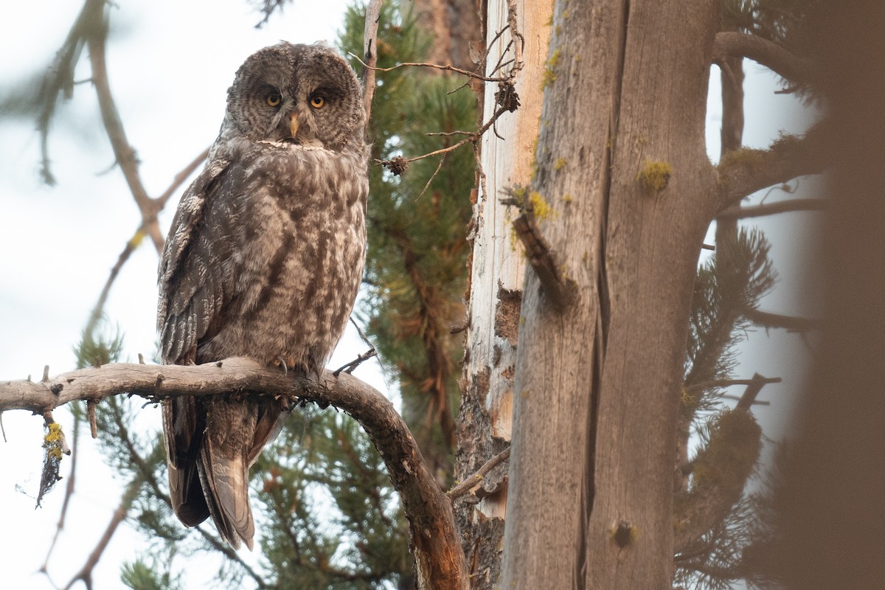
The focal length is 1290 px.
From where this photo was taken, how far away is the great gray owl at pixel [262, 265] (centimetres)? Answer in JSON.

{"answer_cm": 145.1}

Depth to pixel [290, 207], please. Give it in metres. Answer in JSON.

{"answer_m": 1.479}

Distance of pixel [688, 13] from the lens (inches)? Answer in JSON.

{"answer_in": 41.8}

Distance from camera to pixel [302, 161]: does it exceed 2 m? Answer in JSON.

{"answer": false}

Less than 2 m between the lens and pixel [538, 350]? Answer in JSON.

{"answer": true}

